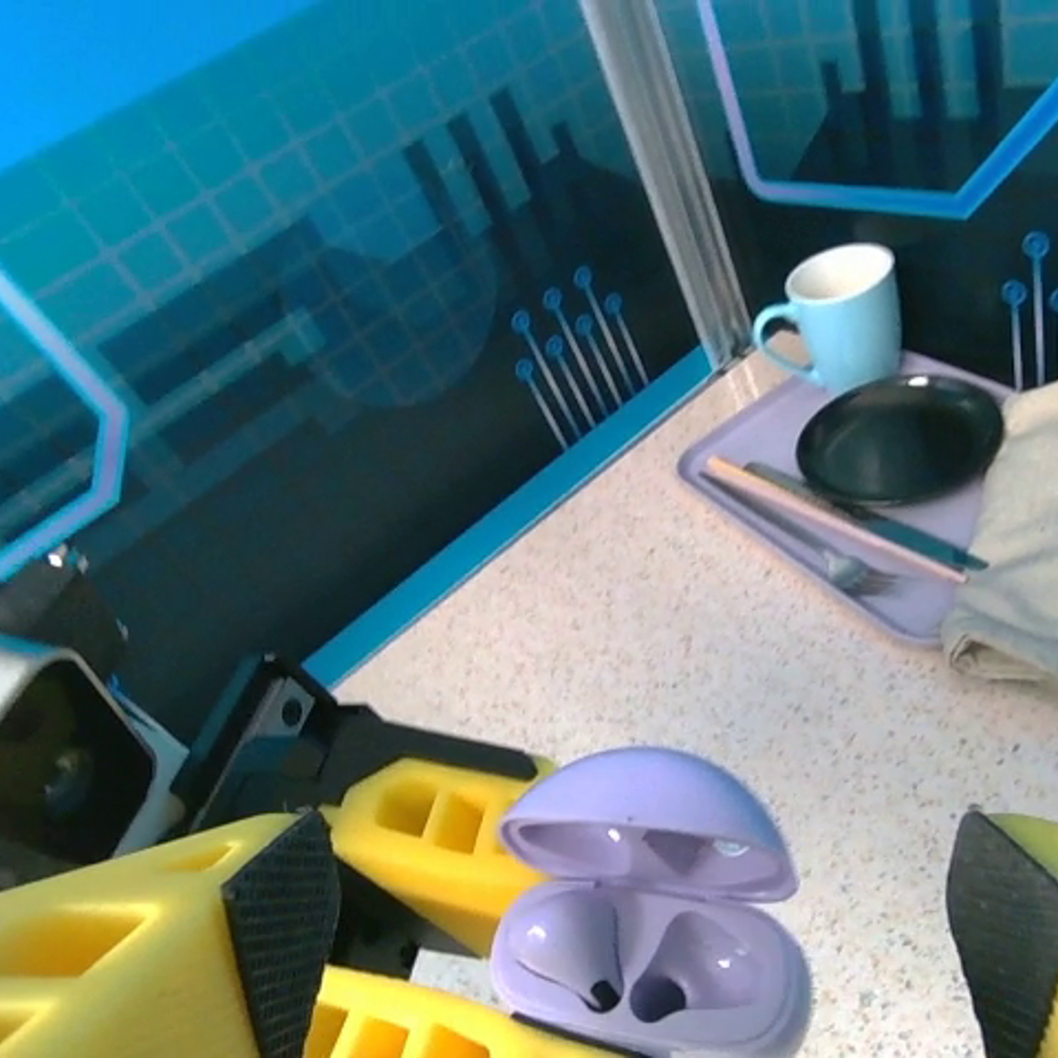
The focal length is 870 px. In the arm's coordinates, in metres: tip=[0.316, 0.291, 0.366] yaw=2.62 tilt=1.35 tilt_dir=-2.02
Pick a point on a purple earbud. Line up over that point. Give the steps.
Purple earbud: at (567, 942)
Spot straight below the gripper: (739, 1005)
Error right in the picture ≈ -0.023 m
Error up in the picture ≈ 0.011 m
Picture right, in the arm's axes = (cos(yaw), sin(yaw)) = (cos(2.62), sin(2.62)) = (-0.867, 0.498)
Picture up, in the arm's axes = (-sin(yaw), cos(yaw)) = (-0.498, -0.867)
Move = error right × picture right + error up × picture up = -0.023 × (-0.867, 0.498) + 0.011 × (-0.498, -0.867) = (0.014, -0.021) m
Target = tip + move = (0.316, 0.291) + (0.014, -0.021) = (0.330, 0.270) m
Length of the move = √(0.014² + (-0.021)²) = 0.025 m
Lined up before moving (within 0.02 m)? 0.025 ≥ 0.02, so no
